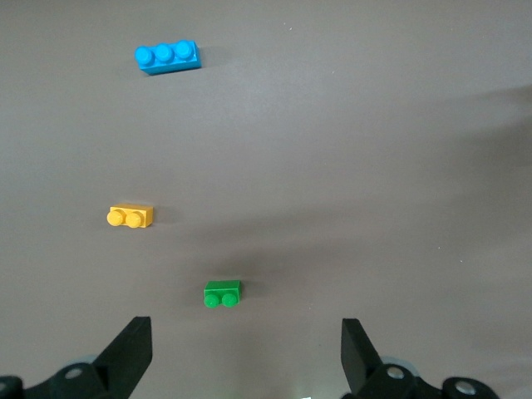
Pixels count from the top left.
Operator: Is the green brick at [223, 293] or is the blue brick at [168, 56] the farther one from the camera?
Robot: the green brick
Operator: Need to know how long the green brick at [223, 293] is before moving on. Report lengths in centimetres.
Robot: 6.6 cm
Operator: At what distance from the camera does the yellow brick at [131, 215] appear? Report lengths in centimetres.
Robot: 54.7 cm
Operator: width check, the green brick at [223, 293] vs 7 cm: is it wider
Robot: no
